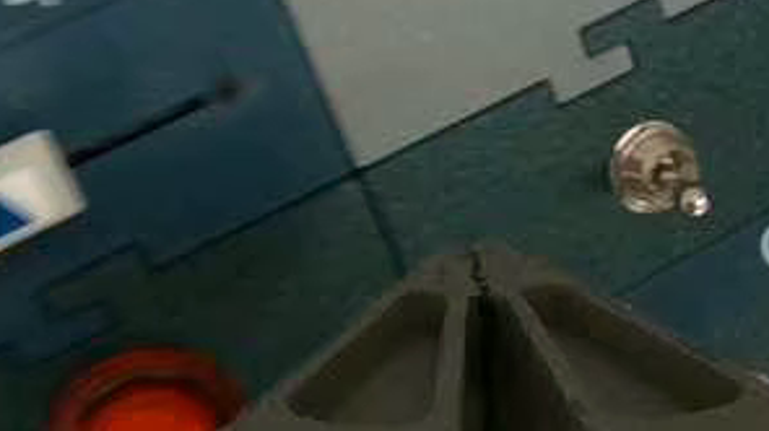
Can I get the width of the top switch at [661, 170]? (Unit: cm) Approx. 1.7 cm
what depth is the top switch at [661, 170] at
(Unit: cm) Approx. 20.4 cm
